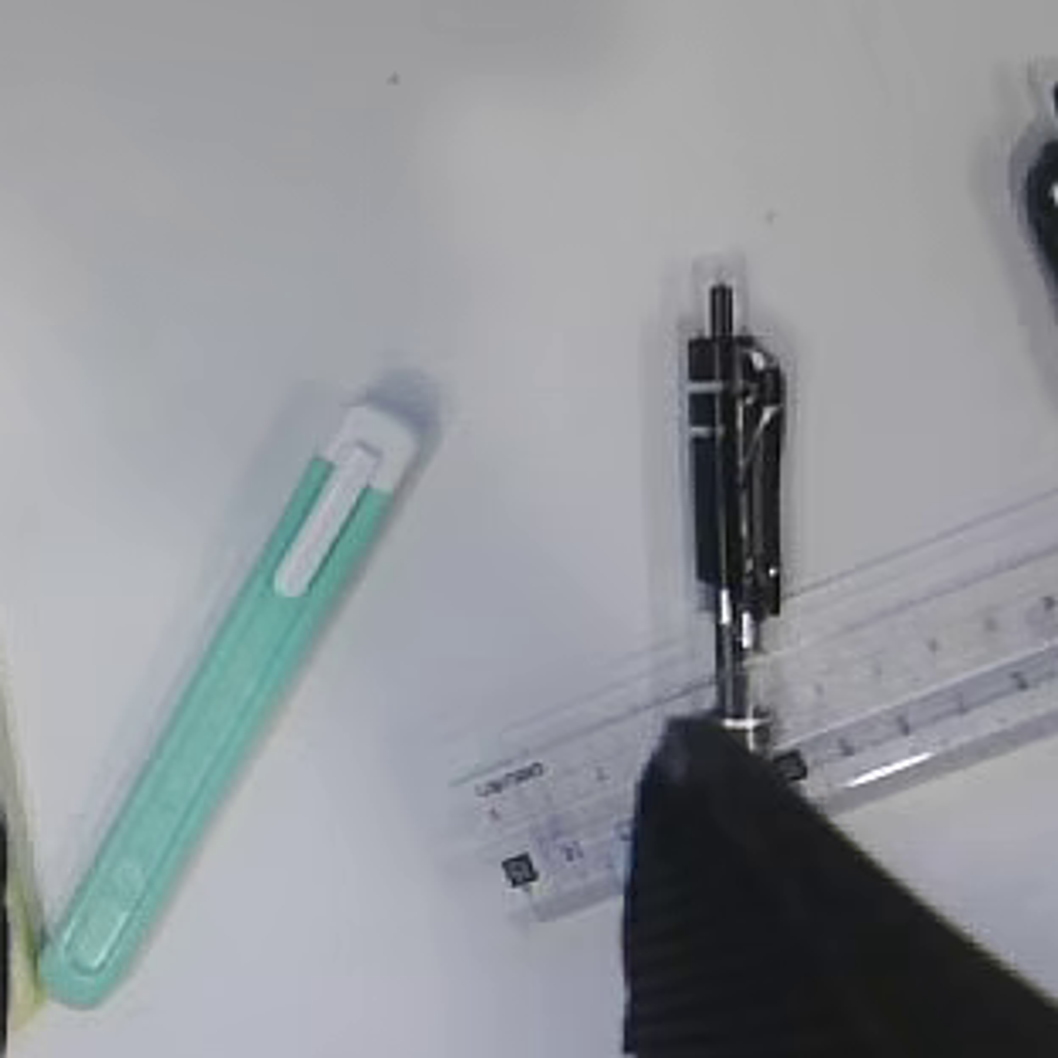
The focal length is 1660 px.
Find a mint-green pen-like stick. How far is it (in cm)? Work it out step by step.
Position in the image: (323, 537)
Edges: (67, 1000), (389, 415)
Span in the image = sqrt((389 - 67)^2 + (1000 - 415)^2) = 668 px
True span: about 12.7 cm
Depth = focal length * true span / span in the image = 1660 * 12.7 / 668 = 31.6 cm
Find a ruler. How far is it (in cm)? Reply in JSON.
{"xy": [1015, 625], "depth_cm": 27.8}
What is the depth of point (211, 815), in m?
0.31
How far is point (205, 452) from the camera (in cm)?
31.0
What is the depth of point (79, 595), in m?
0.32
